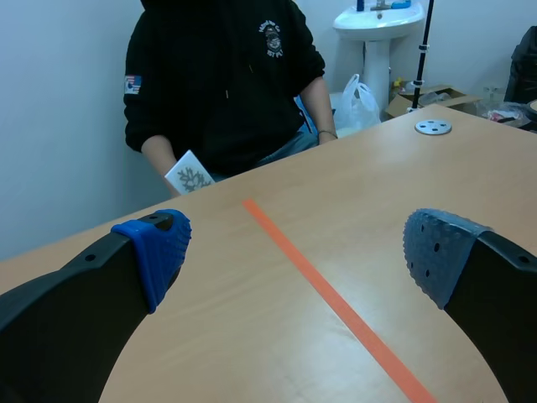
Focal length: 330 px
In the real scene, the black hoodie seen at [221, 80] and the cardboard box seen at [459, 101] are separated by 66.8 inches, point to point.
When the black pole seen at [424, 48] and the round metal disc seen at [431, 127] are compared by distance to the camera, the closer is the round metal disc.
